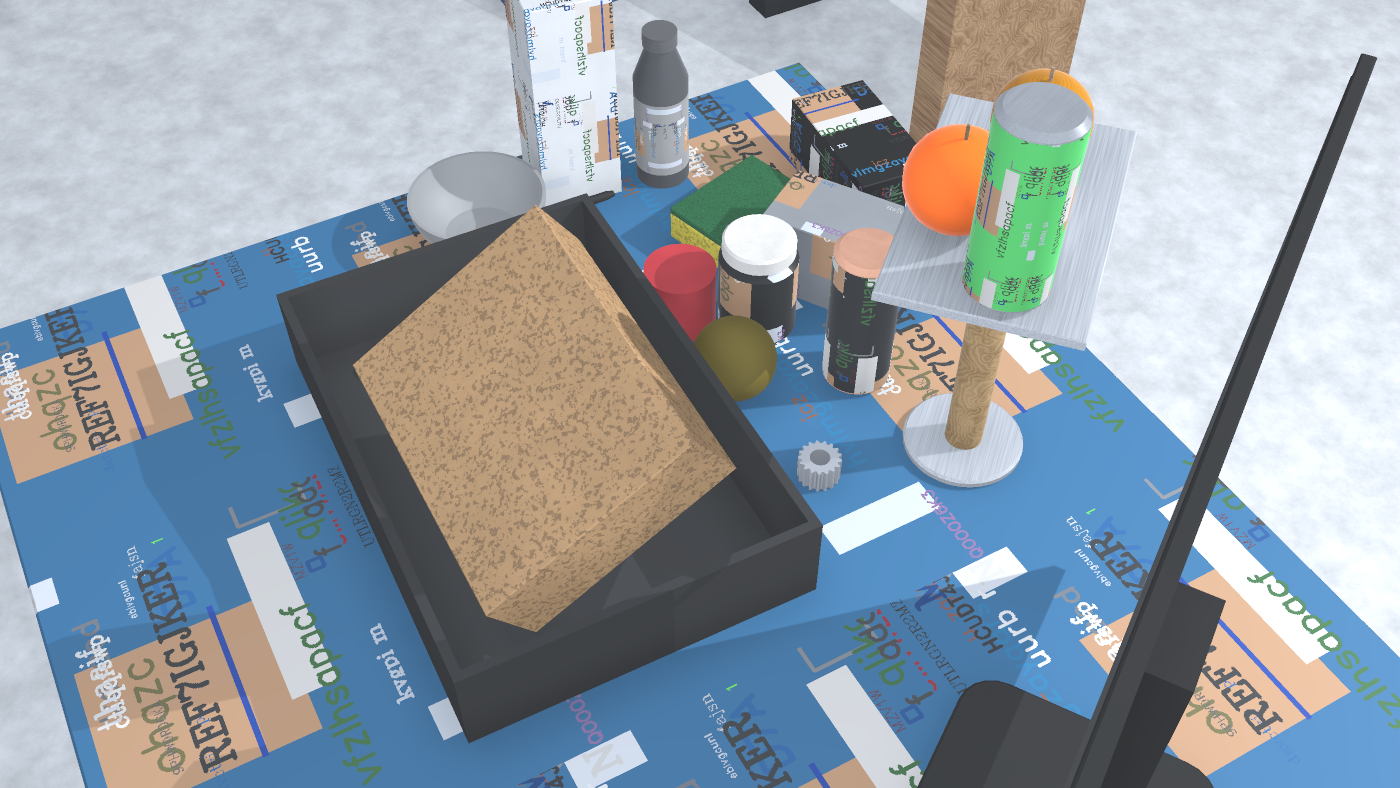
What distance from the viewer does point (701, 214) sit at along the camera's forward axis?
4.006 feet

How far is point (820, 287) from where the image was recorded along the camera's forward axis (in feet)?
3.864

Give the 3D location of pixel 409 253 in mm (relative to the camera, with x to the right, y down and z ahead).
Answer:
(-228, -110, 1127)

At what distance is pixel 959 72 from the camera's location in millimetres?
2488

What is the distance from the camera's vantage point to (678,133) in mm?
1255

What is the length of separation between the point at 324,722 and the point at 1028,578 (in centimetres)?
49.1

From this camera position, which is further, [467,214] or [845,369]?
[467,214]

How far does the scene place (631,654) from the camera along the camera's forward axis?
948mm

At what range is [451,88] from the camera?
279.5cm

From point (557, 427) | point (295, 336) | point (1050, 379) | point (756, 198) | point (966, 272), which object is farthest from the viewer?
point (756, 198)

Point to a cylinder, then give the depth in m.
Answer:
[685,284], 1.132 m

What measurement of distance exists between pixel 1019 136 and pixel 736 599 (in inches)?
14.61

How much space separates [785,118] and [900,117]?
1429mm

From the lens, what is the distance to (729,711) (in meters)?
0.943

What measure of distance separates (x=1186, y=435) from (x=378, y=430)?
148.9 centimetres

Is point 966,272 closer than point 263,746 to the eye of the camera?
Yes

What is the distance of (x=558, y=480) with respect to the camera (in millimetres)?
904

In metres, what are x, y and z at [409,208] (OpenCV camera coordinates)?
(-0.244, -0.156, 1.207)

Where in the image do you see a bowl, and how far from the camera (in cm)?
(472, 193), 126.9 cm
